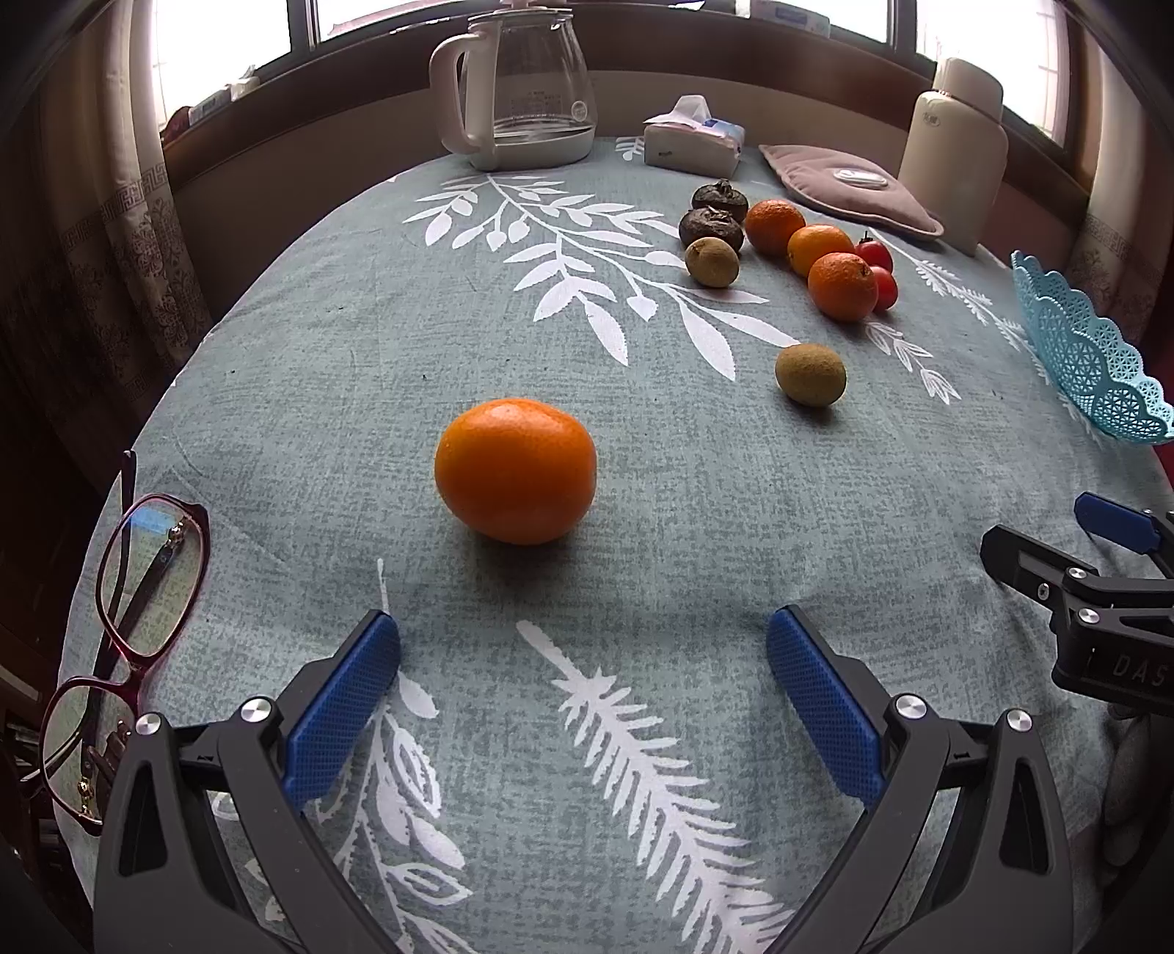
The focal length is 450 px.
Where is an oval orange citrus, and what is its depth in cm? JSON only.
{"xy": [515, 461], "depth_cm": 10.1}
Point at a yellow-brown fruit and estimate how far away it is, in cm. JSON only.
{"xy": [808, 372], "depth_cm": 14.6}
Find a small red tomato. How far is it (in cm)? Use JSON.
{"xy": [886, 286], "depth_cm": 19.7}
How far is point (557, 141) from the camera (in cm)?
36.3
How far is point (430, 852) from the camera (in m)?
0.07
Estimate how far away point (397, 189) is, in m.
0.32
